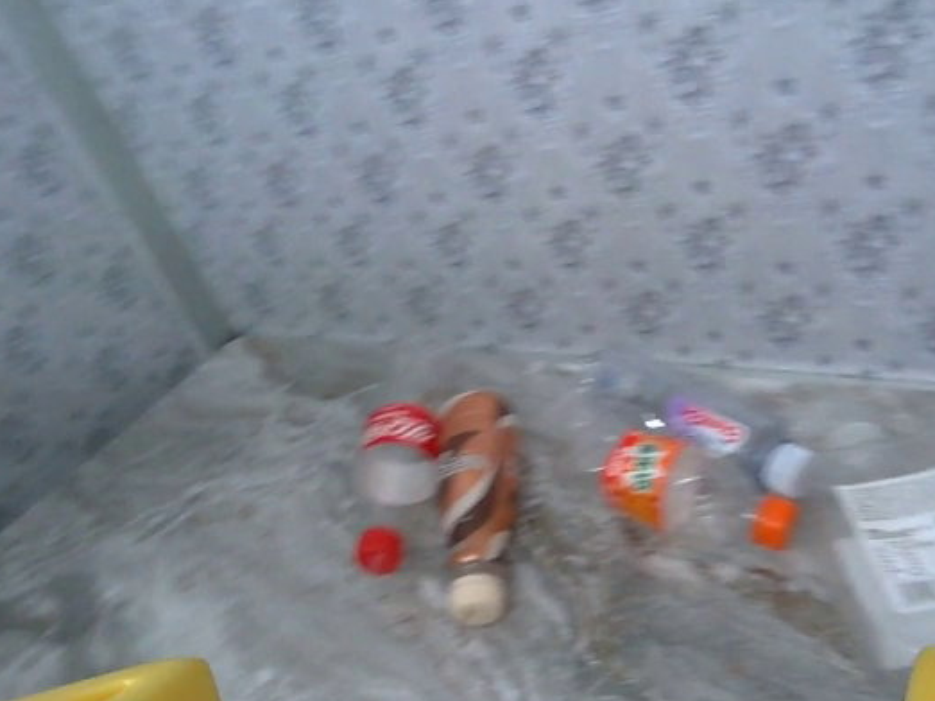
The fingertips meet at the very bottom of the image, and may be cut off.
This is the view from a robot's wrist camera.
Prompt: Before grasping the orange cap seen at (x=774, y=520), does the gripper need to go left?
A: Yes B: No
Response: B

Prompt: For the next grasp on the white printed label, shift left or shift right?
A: left B: right
Response: B

Prompt: Is the loose red cap seen at (x=380, y=553) left or right of the gripper, and by how much?
A: 0.11m to the left B: 0.11m to the right
Response: A

Prompt: Depth estimate for the white printed label, please.
A: 0.19m B: 0.35m C: 0.65m D: 1.20m
Response: B

